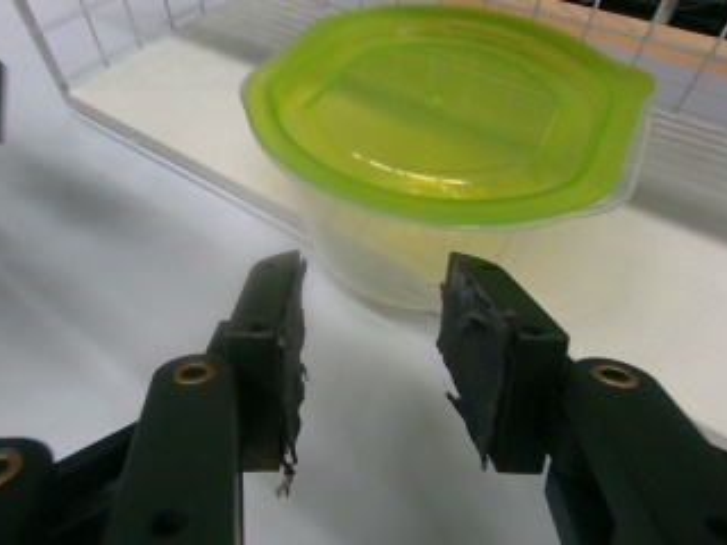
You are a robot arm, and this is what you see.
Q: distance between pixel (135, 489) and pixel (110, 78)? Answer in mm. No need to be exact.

266 mm

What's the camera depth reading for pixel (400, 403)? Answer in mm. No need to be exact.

164 mm

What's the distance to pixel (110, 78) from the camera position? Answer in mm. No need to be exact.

254 mm

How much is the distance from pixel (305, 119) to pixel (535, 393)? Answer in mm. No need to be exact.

105 mm

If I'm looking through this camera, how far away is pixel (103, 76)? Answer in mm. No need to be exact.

255 mm

